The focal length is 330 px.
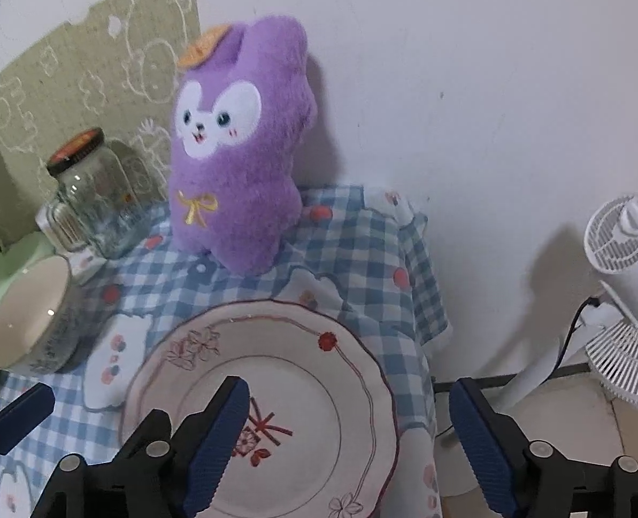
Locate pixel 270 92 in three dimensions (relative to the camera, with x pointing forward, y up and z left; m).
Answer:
(0.219, 0.123, 0.038)

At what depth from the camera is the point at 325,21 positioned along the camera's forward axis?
0.24 metres

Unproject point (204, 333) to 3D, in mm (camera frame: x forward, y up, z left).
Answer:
(222, -51, 83)

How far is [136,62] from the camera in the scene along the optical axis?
0.26 meters

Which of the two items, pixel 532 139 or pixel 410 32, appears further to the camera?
pixel 532 139

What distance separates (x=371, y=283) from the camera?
27.0cm

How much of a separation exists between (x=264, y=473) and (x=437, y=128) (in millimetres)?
349

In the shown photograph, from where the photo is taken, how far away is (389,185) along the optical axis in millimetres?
374

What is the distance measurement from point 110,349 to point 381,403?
0.793 ft

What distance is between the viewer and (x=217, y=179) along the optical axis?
9.46 inches

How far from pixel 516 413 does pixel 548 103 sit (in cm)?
90.7

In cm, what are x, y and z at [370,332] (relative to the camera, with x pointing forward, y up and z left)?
(22.5, -5.1, -3.6)

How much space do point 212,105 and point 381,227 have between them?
19.2 centimetres

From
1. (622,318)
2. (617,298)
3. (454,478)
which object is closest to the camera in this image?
(617,298)

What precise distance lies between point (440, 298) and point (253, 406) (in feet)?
1.02

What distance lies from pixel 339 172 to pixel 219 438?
0.33 m

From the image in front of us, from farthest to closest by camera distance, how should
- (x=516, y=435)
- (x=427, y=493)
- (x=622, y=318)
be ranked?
(x=622, y=318), (x=427, y=493), (x=516, y=435)

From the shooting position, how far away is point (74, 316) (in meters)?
0.23

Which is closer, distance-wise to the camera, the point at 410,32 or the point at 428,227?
the point at 410,32

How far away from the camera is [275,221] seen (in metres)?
0.26

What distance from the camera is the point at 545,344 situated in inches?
25.71

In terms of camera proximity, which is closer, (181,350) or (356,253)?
(181,350)

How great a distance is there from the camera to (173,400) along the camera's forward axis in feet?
0.65
